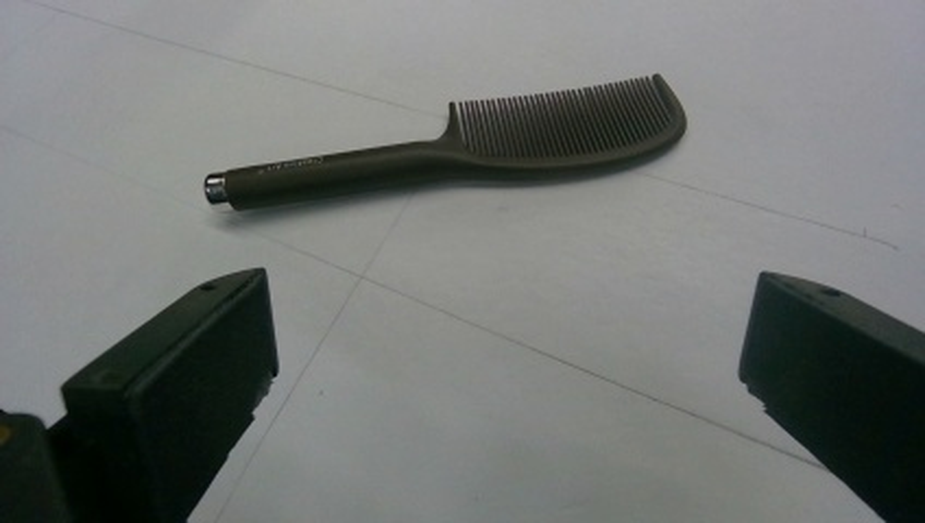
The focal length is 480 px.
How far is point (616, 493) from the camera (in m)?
0.155
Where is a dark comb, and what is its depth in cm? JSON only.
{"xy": [459, 149], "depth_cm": 21.3}
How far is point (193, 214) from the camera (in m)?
0.227
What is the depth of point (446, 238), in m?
0.206
